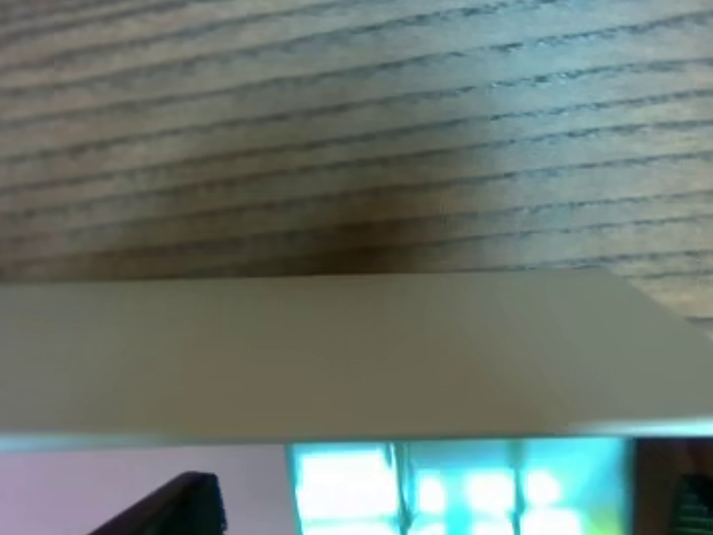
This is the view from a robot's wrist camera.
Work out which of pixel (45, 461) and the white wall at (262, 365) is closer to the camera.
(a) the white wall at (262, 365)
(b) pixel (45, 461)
a
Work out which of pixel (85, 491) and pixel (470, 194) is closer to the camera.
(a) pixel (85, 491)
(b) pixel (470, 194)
b
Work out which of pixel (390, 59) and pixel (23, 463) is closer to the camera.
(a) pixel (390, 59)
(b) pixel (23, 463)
a
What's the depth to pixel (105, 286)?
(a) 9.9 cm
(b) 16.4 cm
b
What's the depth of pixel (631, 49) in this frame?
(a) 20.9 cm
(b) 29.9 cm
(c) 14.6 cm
c
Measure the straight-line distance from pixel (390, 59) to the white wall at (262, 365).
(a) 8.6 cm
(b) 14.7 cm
a
